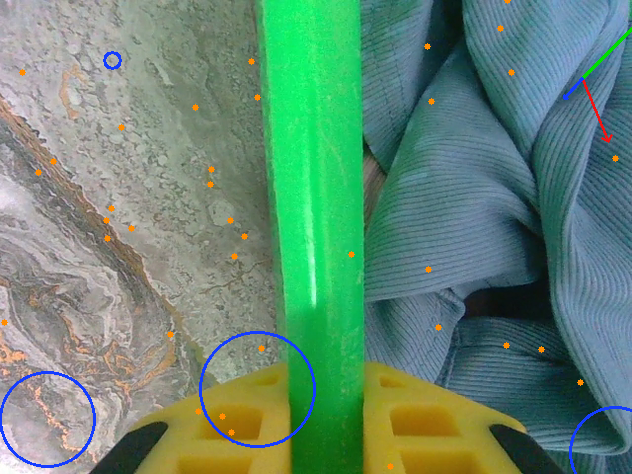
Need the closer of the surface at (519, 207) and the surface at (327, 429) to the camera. The surface at (327, 429).
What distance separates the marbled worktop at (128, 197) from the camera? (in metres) 0.136 m.
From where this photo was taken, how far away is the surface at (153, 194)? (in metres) 0.140 m.
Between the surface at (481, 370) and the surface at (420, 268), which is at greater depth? The surface at (481, 370).
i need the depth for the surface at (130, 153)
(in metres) 0.134 m.
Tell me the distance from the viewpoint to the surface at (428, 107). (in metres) 0.128 m.
